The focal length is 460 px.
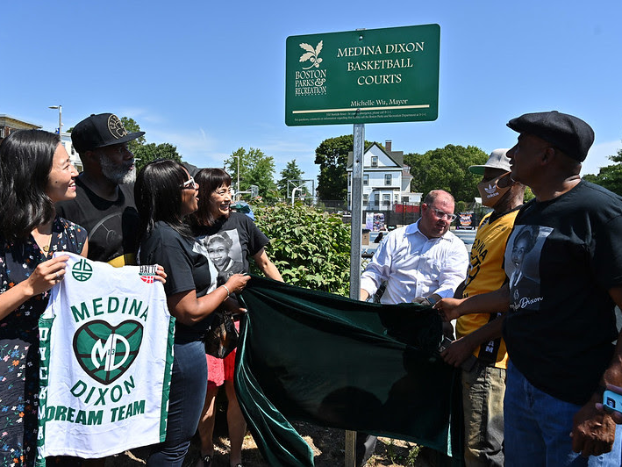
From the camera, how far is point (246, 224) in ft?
12.2

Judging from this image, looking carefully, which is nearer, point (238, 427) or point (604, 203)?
point (604, 203)

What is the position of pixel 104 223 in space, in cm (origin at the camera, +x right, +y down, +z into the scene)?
(-122, -6, 268)

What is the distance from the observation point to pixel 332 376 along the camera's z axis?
296cm

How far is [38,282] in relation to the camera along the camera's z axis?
1.97 m

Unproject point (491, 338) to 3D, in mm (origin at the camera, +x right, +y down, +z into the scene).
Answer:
(1040, 604, 2648)

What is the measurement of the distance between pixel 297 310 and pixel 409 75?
1.72 metres

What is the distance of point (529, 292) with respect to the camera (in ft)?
6.82

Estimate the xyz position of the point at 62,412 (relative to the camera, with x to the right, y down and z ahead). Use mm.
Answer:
(-1184, 851, 2149)

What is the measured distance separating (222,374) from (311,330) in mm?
940

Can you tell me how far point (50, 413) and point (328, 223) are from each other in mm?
3051

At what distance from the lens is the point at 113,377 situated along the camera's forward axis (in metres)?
2.27

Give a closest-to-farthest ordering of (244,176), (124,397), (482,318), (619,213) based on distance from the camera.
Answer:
(619,213)
(124,397)
(482,318)
(244,176)

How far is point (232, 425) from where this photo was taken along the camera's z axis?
3565mm

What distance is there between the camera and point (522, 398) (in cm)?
215

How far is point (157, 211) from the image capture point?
8.32ft

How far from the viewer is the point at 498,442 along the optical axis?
272cm

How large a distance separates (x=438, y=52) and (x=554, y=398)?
2.15 meters

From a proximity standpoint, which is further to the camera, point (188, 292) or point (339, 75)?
point (339, 75)

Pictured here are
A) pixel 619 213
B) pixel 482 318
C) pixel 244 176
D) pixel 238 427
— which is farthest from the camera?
pixel 244 176

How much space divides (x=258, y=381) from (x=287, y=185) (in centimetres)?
5399

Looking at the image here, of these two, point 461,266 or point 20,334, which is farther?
point 461,266

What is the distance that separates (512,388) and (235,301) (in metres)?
1.71
